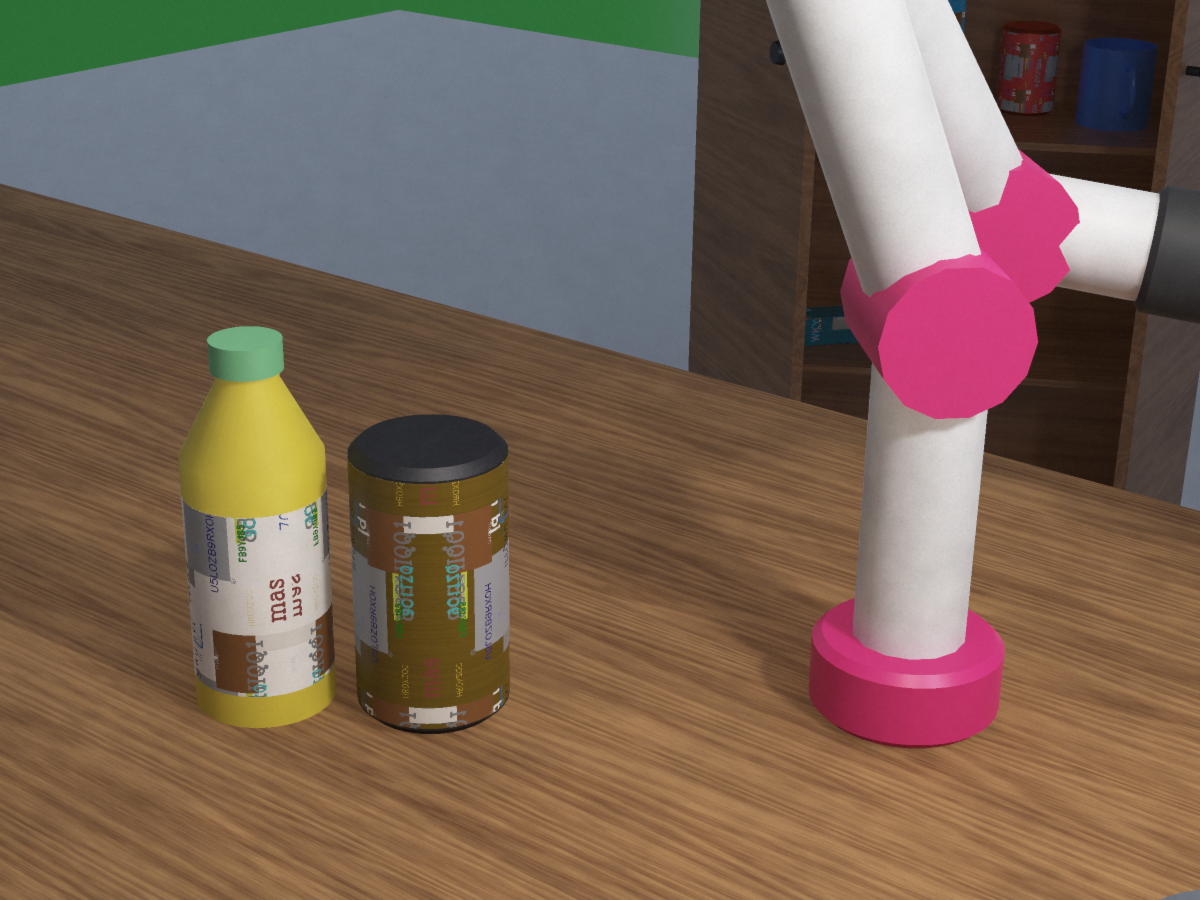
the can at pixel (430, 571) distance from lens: 77 cm
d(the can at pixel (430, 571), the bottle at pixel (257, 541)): 7 cm
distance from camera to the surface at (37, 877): 71 cm
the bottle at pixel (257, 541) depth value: 78 cm
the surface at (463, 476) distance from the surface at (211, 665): 14 cm
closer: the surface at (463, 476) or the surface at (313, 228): The surface at (463, 476)
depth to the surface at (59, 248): 144 cm
